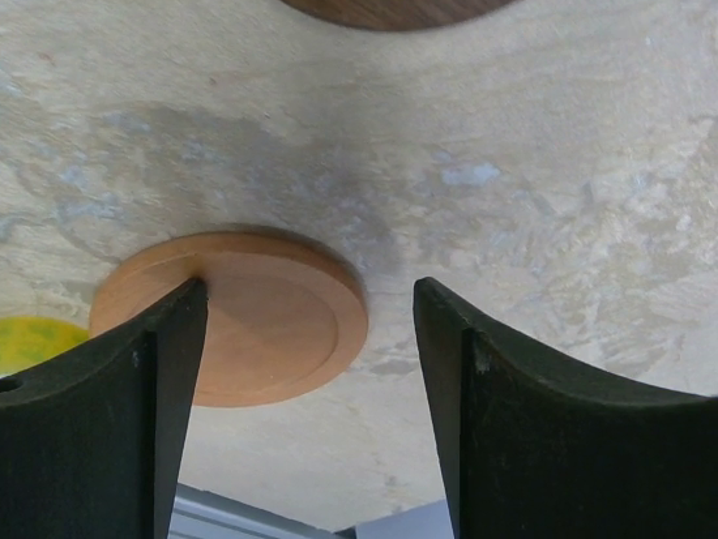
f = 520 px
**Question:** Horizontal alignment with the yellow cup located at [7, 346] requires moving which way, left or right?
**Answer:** left

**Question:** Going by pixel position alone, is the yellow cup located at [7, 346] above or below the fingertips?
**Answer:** below

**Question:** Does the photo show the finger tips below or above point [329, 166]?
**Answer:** below

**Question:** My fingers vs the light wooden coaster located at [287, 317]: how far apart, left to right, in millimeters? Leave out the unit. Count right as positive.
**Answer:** -7

